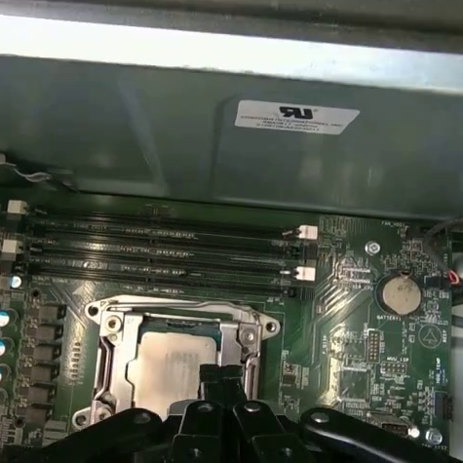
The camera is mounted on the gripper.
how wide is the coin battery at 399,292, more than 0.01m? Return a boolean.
true
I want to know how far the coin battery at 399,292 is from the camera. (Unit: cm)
19.9cm.
